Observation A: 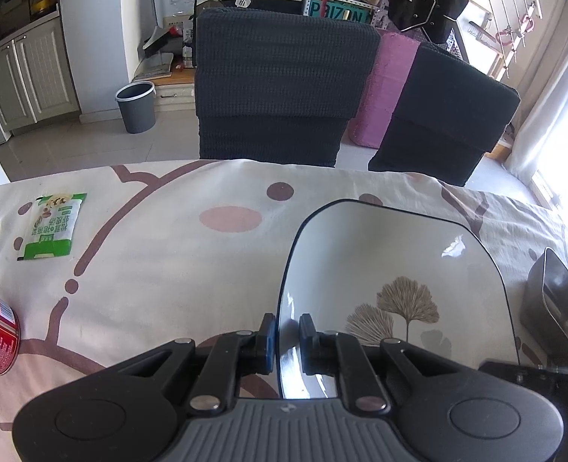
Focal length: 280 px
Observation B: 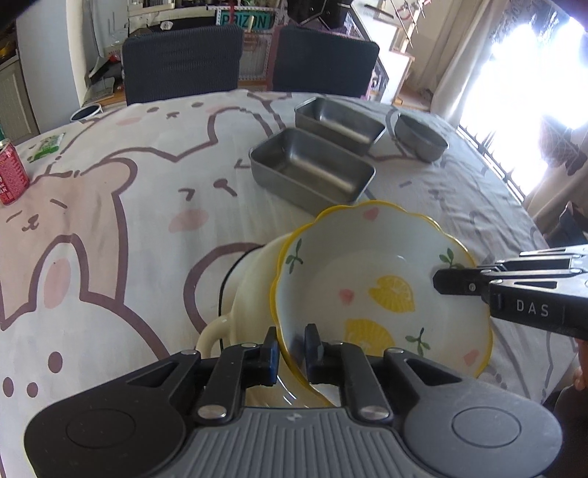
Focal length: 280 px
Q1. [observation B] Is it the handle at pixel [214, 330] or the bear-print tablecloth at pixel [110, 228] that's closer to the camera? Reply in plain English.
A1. The handle.

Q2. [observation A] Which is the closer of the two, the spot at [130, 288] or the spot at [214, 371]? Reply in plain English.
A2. The spot at [214, 371] is closest.

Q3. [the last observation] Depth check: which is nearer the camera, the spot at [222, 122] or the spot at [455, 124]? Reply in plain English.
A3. The spot at [222, 122] is the nearer one.

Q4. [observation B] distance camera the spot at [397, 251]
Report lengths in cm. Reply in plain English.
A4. The camera is 19.8 cm from the spot at [397, 251].

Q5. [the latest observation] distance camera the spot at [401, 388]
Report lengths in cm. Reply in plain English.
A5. 7.3 cm, roughly.

